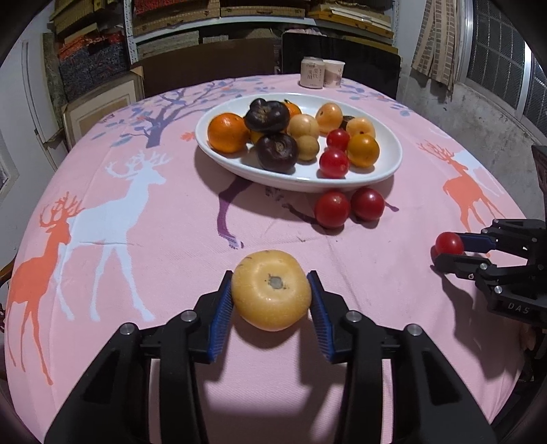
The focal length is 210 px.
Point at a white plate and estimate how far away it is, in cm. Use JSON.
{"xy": [297, 178], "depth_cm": 15.5}
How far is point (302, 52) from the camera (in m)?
0.96
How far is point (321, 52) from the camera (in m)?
2.00
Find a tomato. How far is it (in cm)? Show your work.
Pixel: (331, 210)
Endpoints: (332, 191), (332, 228)
Span in the image = 228 - 191 = 37 px
Physical span ~ 2.9 cm
Depth = focal length * physical span / span in the image = 210 * 2.9 / 37 = 16.5 cm
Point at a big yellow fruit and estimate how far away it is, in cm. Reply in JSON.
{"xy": [270, 286], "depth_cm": 9.9}
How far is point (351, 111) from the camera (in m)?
0.29
